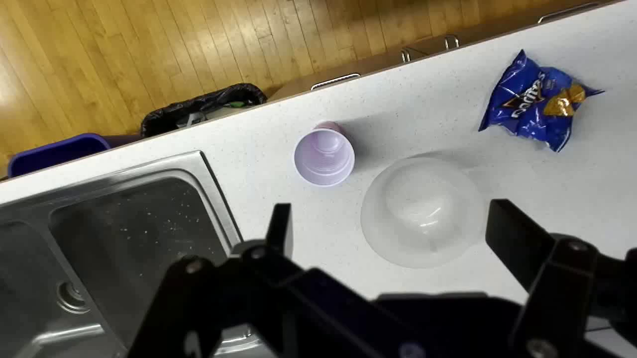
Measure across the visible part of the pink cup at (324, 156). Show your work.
Actual size ≈ 9.2 cm
Endpoints: (306, 134), (344, 180)
Size in pixels = √((344 - 306)² + (180 - 134)²) = 60 px
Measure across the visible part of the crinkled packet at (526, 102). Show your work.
Actual size ≈ 12.8 cm
Endpoints: (495, 87), (571, 125)
Size in pixels = √((571 - 495)² + (125 - 87)²) = 85 px
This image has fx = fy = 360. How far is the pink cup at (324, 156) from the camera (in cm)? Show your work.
Distance = focal length × actual size / size in pixels = 360 × 9.2 / 60 = 55.2 cm
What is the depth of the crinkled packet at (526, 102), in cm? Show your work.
Distance = focal length × actual size / size in pixels = 360 × 12.8 / 85 = 54.2 cm
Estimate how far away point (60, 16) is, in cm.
148.0
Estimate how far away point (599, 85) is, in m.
0.583
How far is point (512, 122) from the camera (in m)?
0.573
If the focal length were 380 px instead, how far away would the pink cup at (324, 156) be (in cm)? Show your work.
Distance = focal length × actual size / size in pixels = 380 × 9.2 / 60 = 58.3 cm
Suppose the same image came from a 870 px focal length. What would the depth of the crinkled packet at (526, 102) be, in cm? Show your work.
Distance = focal length × actual size / size in pixels = 870 × 12.8 / 85 = 131.0 cm
